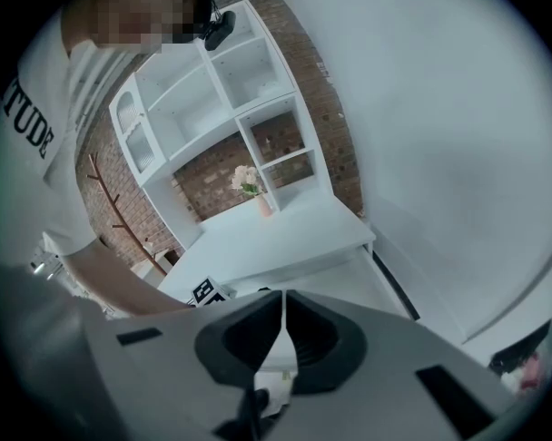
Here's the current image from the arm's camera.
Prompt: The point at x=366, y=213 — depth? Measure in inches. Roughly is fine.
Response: Estimated at 38 in.

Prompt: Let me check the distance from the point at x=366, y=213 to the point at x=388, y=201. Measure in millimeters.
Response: Just about 348 mm.

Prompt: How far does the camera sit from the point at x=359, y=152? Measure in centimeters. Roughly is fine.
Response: That's 74 cm.

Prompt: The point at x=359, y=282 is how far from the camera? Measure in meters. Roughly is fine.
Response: Depth: 0.34 m.

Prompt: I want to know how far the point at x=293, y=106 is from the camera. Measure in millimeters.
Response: Around 546 mm.

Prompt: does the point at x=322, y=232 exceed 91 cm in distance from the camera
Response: No.

